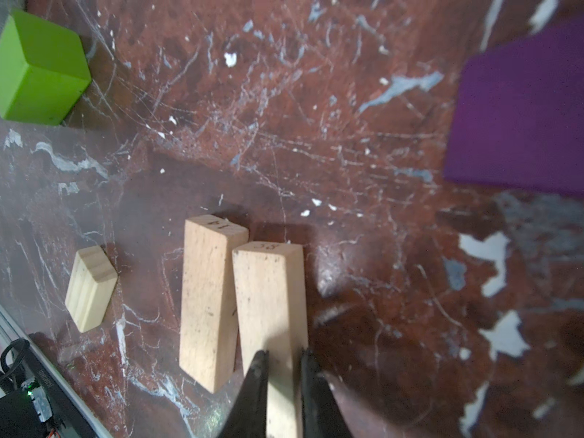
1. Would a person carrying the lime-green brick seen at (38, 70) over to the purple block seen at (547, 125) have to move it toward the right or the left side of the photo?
right
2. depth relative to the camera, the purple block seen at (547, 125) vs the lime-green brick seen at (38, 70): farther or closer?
closer
